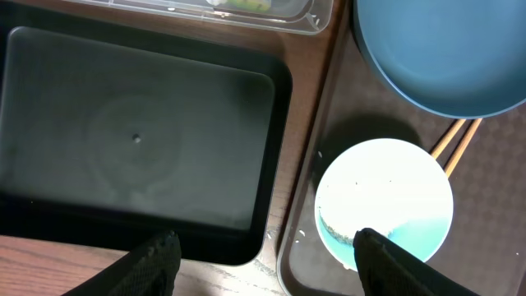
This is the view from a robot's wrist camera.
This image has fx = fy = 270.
- If this photo were flipped left to right, which half would the part of the brown tray at (364, 113) appear in, left or right?
= left
- For someone behind the camera facing the same way, is the brown tray at (364, 113) on their right-hand side?
= yes
